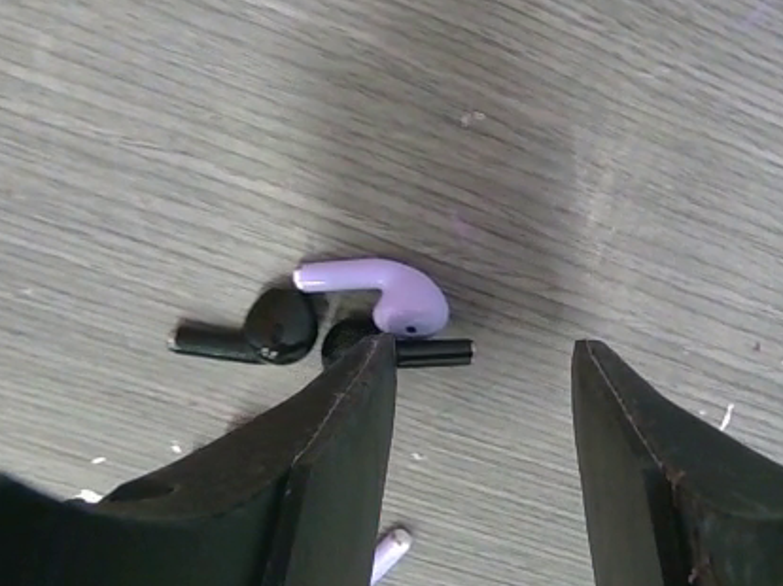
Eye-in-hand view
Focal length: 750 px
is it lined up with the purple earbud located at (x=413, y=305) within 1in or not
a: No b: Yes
b
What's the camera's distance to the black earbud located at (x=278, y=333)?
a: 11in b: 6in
b
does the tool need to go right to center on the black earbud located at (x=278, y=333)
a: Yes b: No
b
